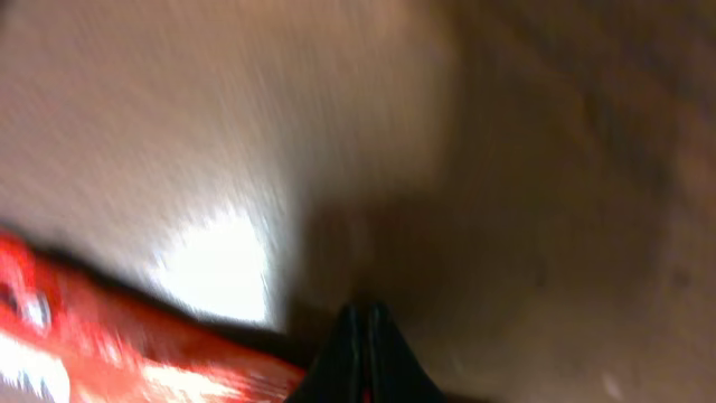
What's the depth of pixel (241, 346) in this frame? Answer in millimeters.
Around 98 mm
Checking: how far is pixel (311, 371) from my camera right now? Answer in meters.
Around 0.061 m
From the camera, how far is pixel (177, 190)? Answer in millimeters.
Around 93 mm
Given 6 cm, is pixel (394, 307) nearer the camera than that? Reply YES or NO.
NO
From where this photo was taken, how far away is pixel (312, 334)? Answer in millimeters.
Around 98 mm
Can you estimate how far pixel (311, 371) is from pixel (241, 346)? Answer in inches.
Around 1.8 in
